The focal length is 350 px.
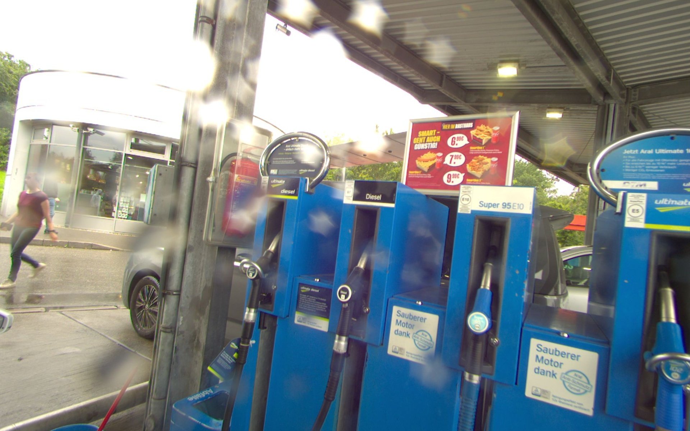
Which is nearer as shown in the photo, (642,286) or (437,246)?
(642,286)

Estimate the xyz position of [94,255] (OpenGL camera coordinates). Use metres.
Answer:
(-6.22, -0.73, -8.76)

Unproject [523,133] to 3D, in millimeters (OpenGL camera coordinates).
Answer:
(596, 299, -1195)

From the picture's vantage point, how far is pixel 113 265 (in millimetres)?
7846

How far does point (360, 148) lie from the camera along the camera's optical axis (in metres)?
13.7

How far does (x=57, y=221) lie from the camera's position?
5536mm

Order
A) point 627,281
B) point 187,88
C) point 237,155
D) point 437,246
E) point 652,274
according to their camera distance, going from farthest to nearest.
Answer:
point 187,88
point 237,155
point 437,246
point 627,281
point 652,274

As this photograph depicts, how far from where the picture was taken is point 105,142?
1565 cm

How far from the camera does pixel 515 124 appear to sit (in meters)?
1.30

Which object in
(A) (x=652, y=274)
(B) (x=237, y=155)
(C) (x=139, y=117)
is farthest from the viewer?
(C) (x=139, y=117)

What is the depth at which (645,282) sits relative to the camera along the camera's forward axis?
114 cm

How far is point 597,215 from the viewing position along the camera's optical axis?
48.5 inches

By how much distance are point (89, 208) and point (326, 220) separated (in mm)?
15375

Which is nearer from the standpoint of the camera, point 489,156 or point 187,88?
point 489,156

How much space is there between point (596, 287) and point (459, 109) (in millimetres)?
862

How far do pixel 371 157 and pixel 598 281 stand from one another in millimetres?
13886

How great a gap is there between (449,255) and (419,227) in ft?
1.81

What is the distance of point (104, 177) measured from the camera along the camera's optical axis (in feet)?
58.5

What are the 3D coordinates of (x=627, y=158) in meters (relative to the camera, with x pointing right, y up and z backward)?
(5.69, 1.29, -7.18)

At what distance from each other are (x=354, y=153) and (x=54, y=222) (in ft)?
35.4

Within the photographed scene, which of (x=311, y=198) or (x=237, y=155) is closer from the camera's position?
(x=311, y=198)

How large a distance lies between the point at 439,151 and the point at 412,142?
4.4 inches

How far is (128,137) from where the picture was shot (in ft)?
43.1
